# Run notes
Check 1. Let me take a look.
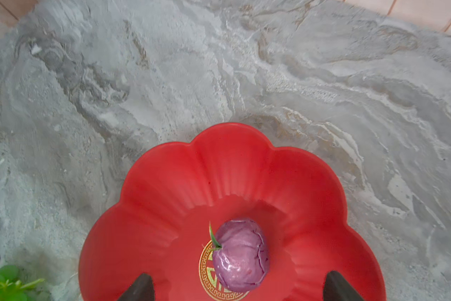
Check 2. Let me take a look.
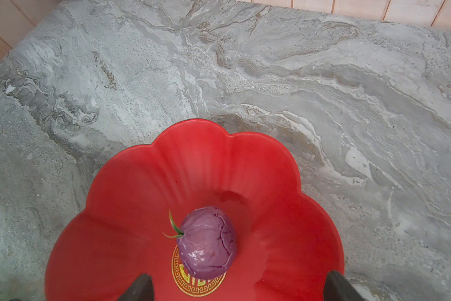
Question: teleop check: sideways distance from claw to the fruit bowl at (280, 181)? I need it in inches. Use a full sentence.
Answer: With respect to the gripper tips, the lateral displacement of the fruit bowl at (280, 181) is 1.7in to the right.

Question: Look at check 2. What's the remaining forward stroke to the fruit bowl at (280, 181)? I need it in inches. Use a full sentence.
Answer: The axial distance from the jaws to the fruit bowl at (280, 181) is 5.0in.

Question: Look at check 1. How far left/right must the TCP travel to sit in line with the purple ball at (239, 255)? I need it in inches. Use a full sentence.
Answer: Measured left/right from the fingertips, the purple ball at (239, 255) sits 0.2in to the right.

